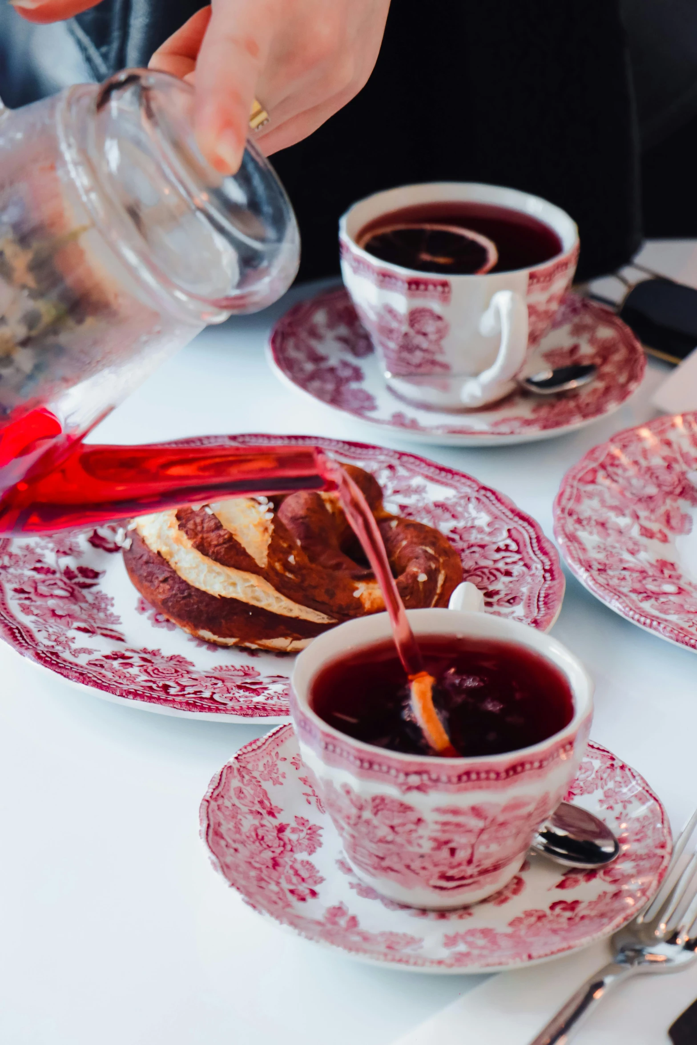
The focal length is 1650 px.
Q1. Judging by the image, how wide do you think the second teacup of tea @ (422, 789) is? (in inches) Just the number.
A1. 3.5

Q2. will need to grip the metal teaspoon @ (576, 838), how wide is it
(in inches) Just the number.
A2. 1.0

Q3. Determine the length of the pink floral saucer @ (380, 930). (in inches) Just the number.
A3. 5.3

